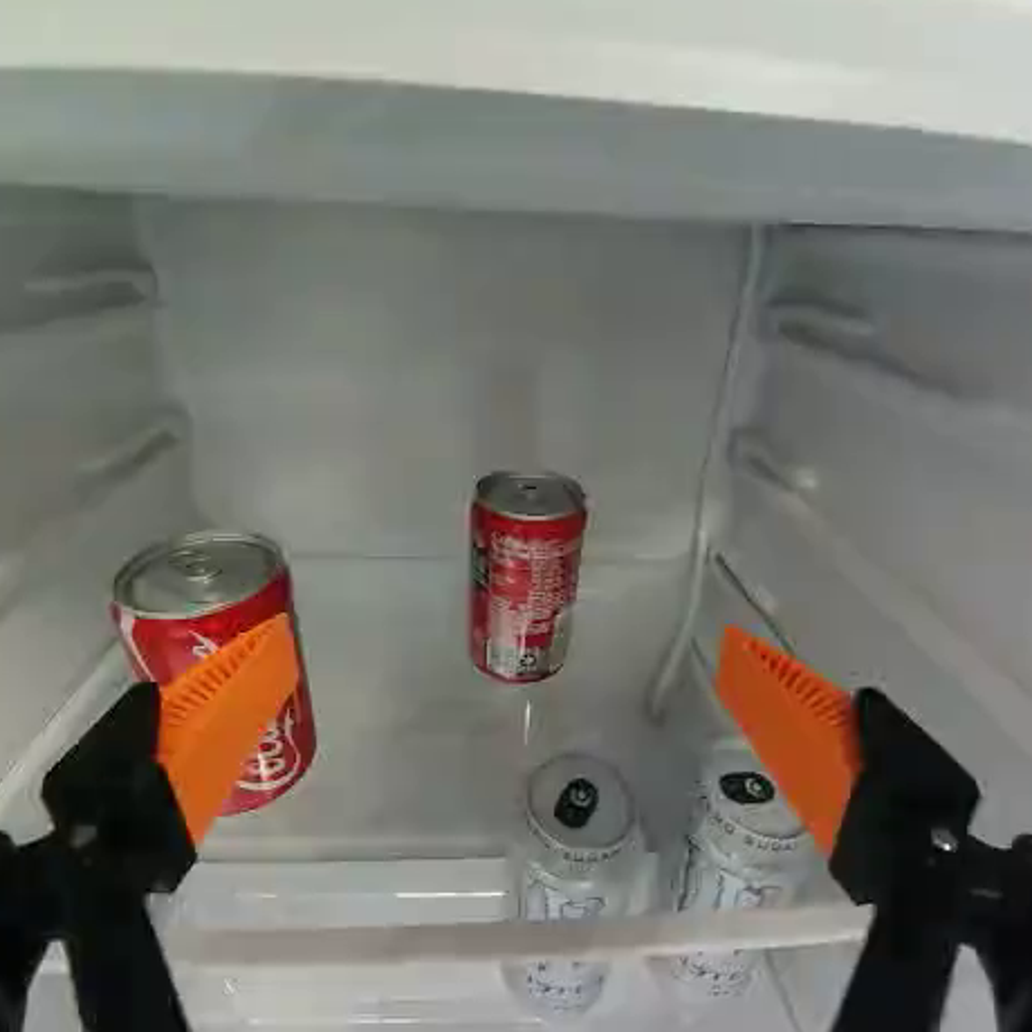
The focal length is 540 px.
Question: What's the biggest dimension of the red can at pixel (528, 517)? (Unit: cm)
Answer: 10.9 cm

Question: Roughly how far is the drink can at pixel (573, 873) from the red can at pixel (528, 517) in the actual scene? (Unit: cm)
Answer: 15.4 cm

Question: need width of the red can at pixel (528, 517)
(Unit: cm)
Answer: 5.2 cm

